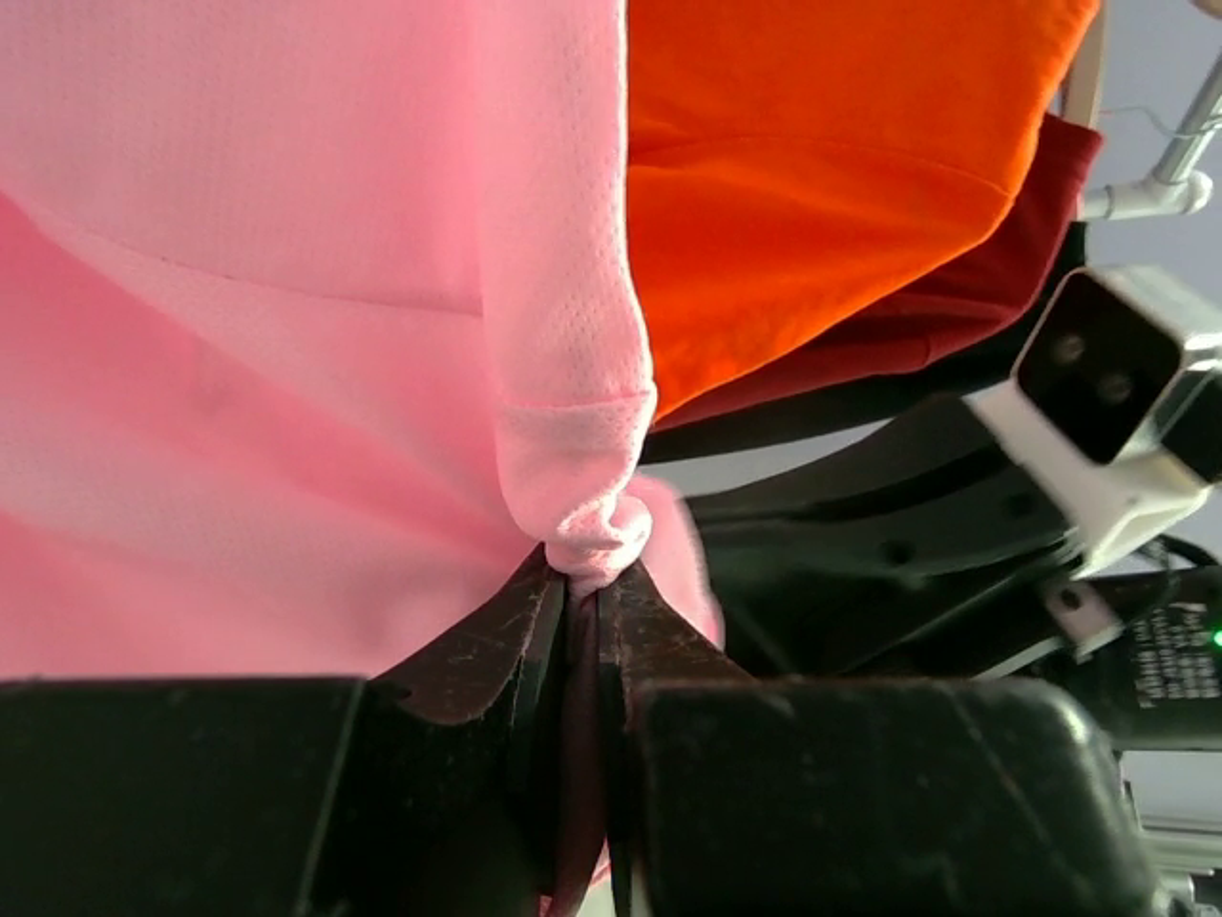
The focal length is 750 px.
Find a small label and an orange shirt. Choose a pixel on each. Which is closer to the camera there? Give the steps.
Small label: pixel (1177, 654), depth ≈ 21.0 cm
Orange shirt: pixel (825, 148), depth ≈ 32.6 cm
Compare the depths: 21.0 < 32.6
Closer to the camera: small label
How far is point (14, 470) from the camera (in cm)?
16.2
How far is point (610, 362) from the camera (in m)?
0.115
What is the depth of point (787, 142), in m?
0.331
